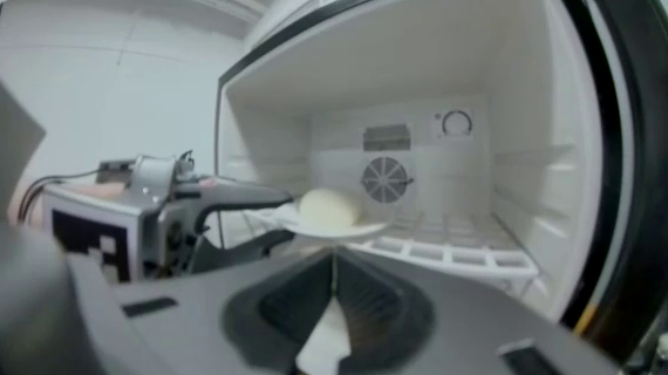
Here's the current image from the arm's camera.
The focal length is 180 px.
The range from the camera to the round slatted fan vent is 0.296 meters.
